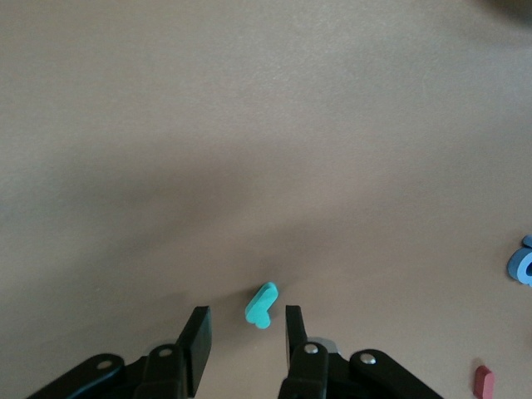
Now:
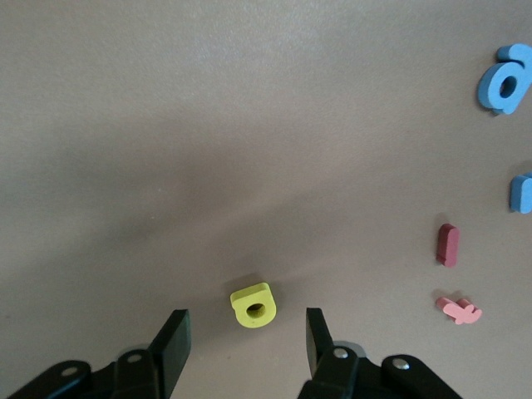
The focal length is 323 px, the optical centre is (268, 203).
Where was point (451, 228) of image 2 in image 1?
[486, 372]
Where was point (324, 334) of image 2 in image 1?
on the gripper
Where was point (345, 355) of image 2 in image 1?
on the gripper
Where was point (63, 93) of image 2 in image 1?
[194, 280]
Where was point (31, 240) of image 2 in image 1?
hidden
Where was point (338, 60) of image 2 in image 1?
[400, 250]
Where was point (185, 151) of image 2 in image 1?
[278, 317]
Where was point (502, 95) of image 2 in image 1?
[527, 270]
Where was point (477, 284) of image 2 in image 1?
out of view
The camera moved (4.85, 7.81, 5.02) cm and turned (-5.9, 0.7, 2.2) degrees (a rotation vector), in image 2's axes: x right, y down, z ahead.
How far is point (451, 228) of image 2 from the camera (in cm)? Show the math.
Match in image 1: (486, 372)
Lens distortion: small
Without the rotation = (486, 372) rotated by (5.9, -0.7, -2.2) degrees = (476, 323)
Parallax in y = 323 - 228 = 95 px
Pixels from centre = 323 - 203 = 120 px
Depth = (focal length × move down - pixels from centre × move ahead) / parallax = (323 × 7.81 - 120 × 5.02) / 95 = (2522.63 - 602.4) / 95 = 1920.23 / 95 = 20.2 cm
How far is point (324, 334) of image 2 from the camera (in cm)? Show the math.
Match in image 1: it moves with the camera, so can't triangulate
Estimated depth ≈ 13.0 cm
